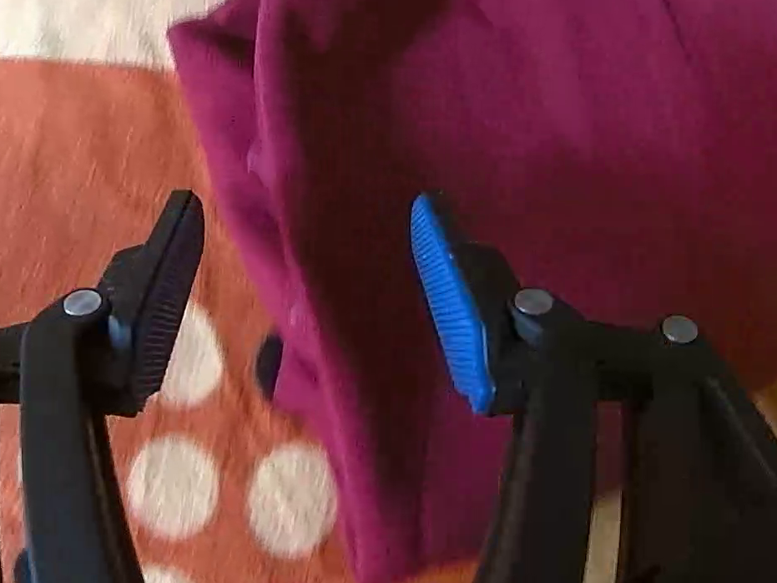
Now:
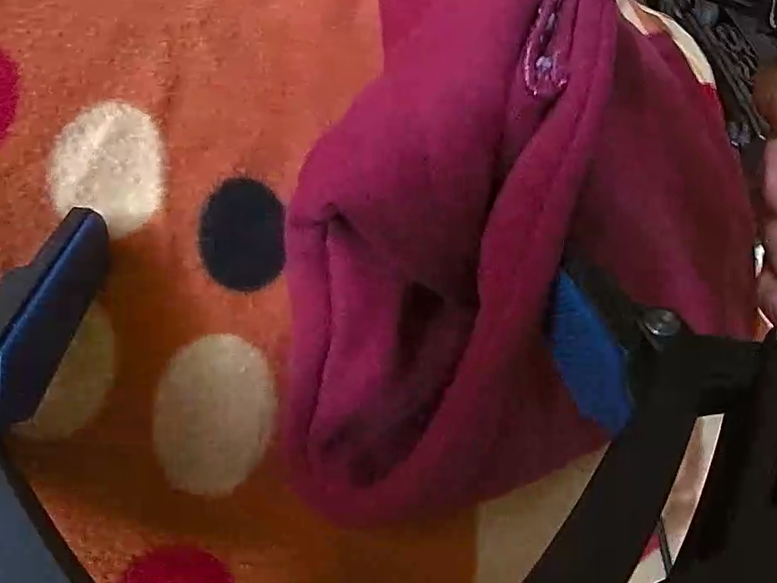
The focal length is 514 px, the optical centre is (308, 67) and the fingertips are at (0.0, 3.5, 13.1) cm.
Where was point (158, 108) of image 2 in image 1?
[204, 298]
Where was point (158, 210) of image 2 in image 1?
[226, 374]
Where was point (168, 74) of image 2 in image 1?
[202, 268]
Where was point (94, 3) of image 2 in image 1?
[129, 235]
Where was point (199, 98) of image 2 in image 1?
[229, 276]
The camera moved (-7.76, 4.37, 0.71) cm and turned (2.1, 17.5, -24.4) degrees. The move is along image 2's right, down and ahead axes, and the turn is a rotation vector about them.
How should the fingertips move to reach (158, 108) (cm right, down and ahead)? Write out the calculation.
In image 1: (204, 298)
Lens distortion: too large to triangulate
Depth ≈ 13.6 cm
Right of the camera = (x − centre x) × depth / focal length = (158 − 308) × 13.6 / 514 = -4.0 cm
Down from the camera = (y − centre y) × depth / focal length = (108 − 67) × 13.6 / 514 = 1.1 cm
Offset = (right, down, depth) − fingertips = (-4.0, 1.1, 13.6) − (0.0, 3.5, 13.1) = (-4.0, -2.4, 0.5) cm
Would closing now pinch that exact spot? no
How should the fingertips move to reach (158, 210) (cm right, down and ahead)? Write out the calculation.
In image 1: (226, 374)
Lens distortion: too large to triangulate
Depth ≈ 12.1 cm
Right of the camera ≈ -3.8 cm
Down from the camera ≈ 3.6 cm
Offset = (right, down, depth) − fingertips = (-3.8, 3.6, 12.1) − (0.0, 3.5, 13.1) = (-3.8, 0.1, -1.0) cm
Would closing now pinch that exact spot? maybe
